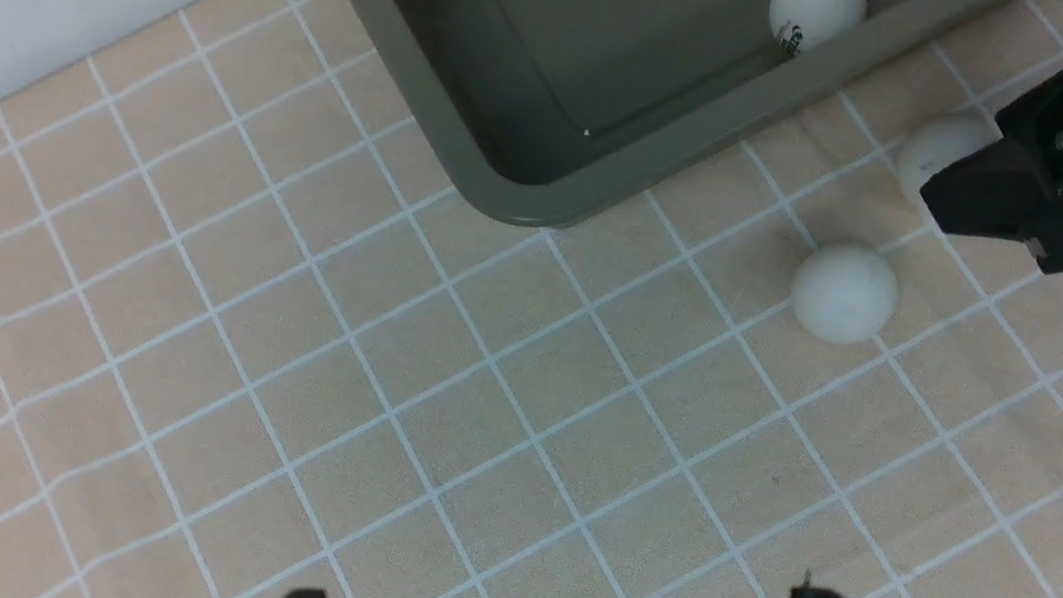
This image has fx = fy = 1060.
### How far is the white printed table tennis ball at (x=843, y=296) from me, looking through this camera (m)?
I'd say 0.406m.

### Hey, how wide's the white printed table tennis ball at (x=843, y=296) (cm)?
Just about 3.9cm.

